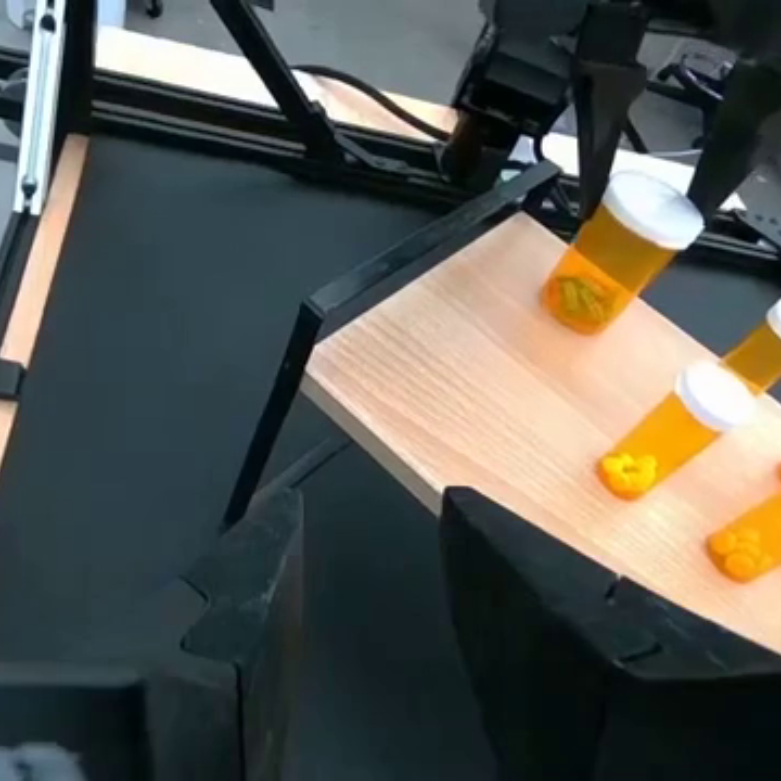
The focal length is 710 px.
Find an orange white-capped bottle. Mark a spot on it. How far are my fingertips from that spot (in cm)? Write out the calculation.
Where the fingertips would meet: pixel (370, 514), depth ≈ 10.9 cm
Orange white-capped bottle: pixel (615, 250), depth ≈ 30.8 cm
Forward = object depth - fingertip depth = 30.8 - 10.9 = 19.9 cm
Right of the fingertips ≈ 12.7 cm
Down from the fingertips ≈ -8.2 cm
Distance = √(forward² + right² + down²) = √(19.9² + 12.7² + (-8.2)²) = 25.0 cm
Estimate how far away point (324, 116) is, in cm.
58.2
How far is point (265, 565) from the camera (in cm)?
7.8
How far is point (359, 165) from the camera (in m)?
0.610
